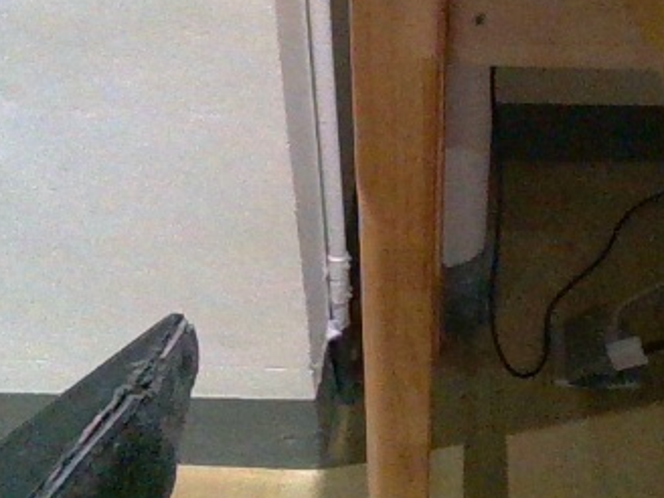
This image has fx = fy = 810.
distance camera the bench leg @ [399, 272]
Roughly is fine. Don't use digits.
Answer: Forty-one centimetres.
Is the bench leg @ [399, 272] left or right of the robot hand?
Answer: Left.
